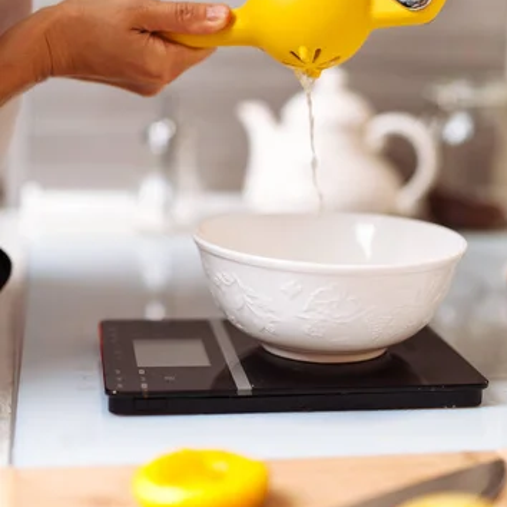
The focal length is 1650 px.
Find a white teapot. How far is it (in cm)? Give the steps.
Pixel: (334, 153)
Endpoints: (249, 145), (437, 166)
Apparent size = sqrt((437 - 249)^2 + (166 - 145)^2) = 189 px
Real size ≈ 16.7 cm
Depth = focal length * real size / apparent size = 1650 * 16.7 / 189 = 145.8 cm
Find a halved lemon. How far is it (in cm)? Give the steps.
Pixel: (201, 487)
Endpoints: (133, 489), (268, 484)
Apparent size = sqrt((268 - 133)^2 + (489 - 484)^2) = 135 px
Real size ≈ 6.7 cm
Depth = focal length * real size / apparent size = 1650 * 6.7 / 135 = 81.9 cm
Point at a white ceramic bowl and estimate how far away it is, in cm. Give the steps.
Pixel: (327, 279)
Endpoints: (206, 274), (450, 282)
Apparent size = sqrt((450 - 206)^2 + (282 - 274)^2) = 244 px
Real size ≈ 14.6 cm
Depth = focal length * real size / apparent size = 1650 * 14.6 / 244 = 98.7 cm
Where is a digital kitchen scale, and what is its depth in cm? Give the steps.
Pixel: (268, 377)
Endpoints: (102, 365), (486, 383)
Apparent size = sqrt((486 - 102)^2 + (383 - 365)^2) = 384 px
Real size ≈ 23.3 cm
Depth = focal length * real size / apparent size = 1650 * 23.3 / 384 = 100.1 cm
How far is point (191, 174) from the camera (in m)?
1.596
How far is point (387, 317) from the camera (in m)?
0.981
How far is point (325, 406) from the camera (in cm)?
97.9
